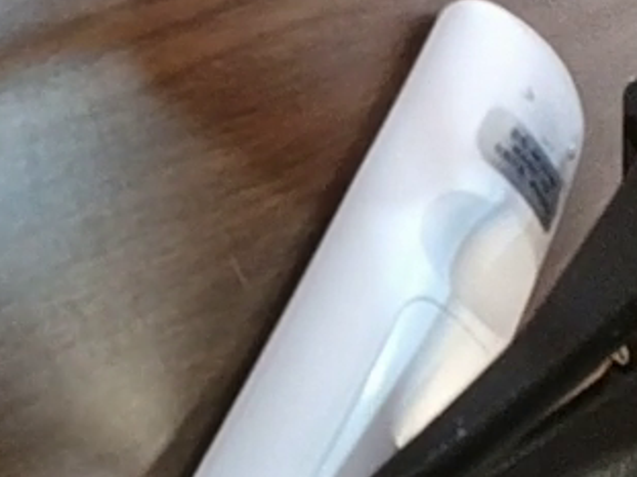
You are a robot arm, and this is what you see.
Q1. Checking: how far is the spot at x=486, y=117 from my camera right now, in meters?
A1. approx. 0.124 m

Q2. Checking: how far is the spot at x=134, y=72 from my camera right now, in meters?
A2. approx. 0.105 m

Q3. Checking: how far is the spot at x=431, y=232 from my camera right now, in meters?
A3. approx. 0.116 m

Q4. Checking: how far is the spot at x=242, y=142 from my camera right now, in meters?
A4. approx. 0.117 m

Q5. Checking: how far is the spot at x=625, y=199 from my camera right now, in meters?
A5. approx. 0.101 m

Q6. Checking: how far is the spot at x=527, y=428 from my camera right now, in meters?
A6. approx. 0.098 m

